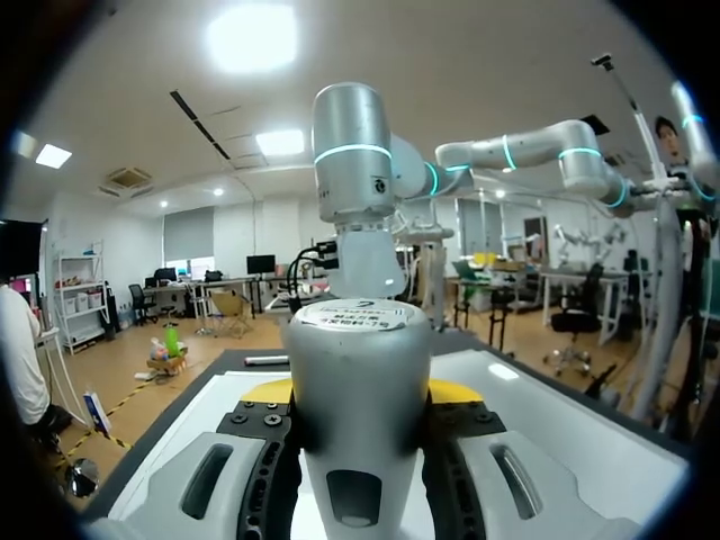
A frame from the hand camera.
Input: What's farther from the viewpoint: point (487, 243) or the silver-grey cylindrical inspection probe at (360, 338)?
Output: point (487, 243)
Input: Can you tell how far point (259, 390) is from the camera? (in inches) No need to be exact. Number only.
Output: 3
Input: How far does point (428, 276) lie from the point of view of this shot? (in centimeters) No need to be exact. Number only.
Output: 221
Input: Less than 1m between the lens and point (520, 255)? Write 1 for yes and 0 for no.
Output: 0
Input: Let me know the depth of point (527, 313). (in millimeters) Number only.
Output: 3383
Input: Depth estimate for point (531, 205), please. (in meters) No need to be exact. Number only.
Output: 4.37
